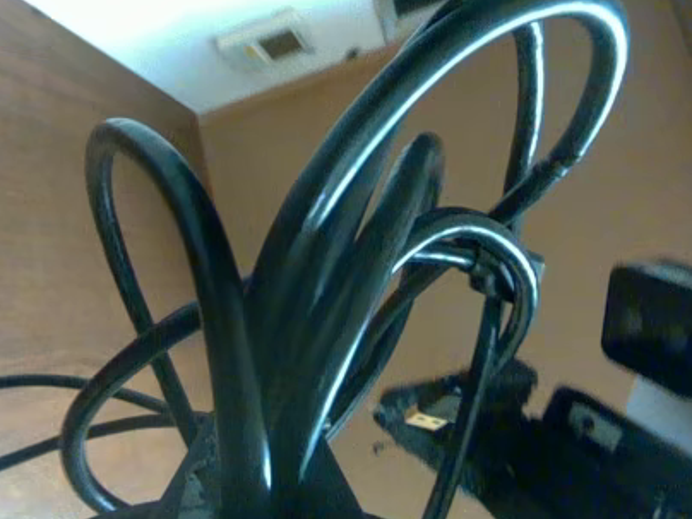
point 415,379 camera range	90.9 centimeters.
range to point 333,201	8.9 centimeters.
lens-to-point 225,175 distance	102.0 centimeters.
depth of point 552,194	84.1 centimeters.
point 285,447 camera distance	7.8 centimeters.
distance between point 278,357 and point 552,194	82.3 centimeters.
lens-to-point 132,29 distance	68.9 centimeters.
